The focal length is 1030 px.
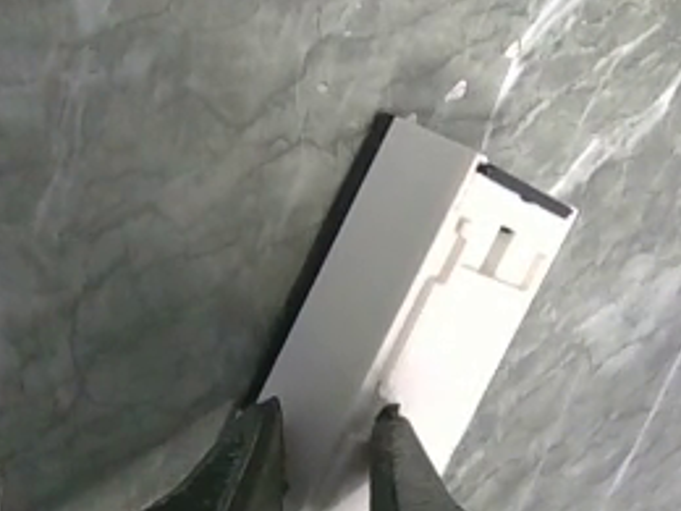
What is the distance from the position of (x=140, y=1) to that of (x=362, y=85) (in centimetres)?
3.9

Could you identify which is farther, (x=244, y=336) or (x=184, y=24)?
(x=244, y=336)

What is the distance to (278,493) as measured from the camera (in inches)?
5.38

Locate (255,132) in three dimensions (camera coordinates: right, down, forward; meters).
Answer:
(-0.012, -0.017, 0.142)

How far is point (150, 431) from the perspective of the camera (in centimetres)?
15.1

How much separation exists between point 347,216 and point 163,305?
0.100 feet

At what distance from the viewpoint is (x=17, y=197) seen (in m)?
0.124

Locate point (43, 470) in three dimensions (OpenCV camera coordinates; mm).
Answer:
(-41, 30, 141)

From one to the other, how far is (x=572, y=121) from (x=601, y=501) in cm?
11.5

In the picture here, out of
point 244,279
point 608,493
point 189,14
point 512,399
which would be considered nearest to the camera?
point 189,14

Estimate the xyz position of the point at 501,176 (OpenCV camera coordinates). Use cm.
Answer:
(2.3, -1.1, 14.7)

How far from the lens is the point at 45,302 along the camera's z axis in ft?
0.431

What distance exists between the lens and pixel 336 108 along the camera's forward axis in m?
0.150

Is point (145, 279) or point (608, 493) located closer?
point (145, 279)

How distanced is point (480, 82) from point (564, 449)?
103 mm

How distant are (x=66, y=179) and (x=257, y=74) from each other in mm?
29

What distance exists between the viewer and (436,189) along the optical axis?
0.144 meters

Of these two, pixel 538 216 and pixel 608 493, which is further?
pixel 608 493

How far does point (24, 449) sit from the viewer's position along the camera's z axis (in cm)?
13.8

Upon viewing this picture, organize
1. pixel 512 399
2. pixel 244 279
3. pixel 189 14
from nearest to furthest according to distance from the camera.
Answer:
pixel 189 14 < pixel 244 279 < pixel 512 399

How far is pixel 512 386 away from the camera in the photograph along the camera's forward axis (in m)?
0.210

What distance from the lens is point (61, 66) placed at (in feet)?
0.396
